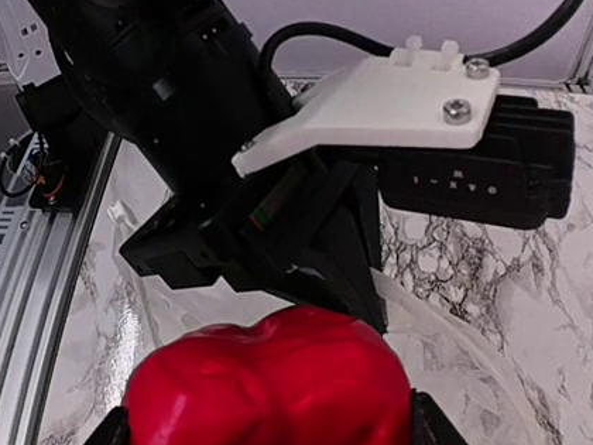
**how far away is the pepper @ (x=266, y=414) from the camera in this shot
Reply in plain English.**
In camera coordinates, the pepper @ (x=266, y=414) has a depth of 7.6 cm.

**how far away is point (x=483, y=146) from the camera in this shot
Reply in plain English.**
In camera coordinates, point (x=483, y=146) has a depth of 11.3 cm.

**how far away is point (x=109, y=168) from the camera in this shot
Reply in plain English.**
In camera coordinates, point (x=109, y=168) has a depth of 56.6 cm.

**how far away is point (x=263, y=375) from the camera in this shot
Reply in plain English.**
In camera coordinates, point (x=263, y=375) has a depth of 8.1 cm.

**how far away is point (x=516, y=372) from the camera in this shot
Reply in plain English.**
In camera coordinates, point (x=516, y=372) has a depth of 41.9 cm.

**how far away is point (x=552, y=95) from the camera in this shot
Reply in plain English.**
In camera coordinates, point (x=552, y=95) has a depth of 65.9 cm.

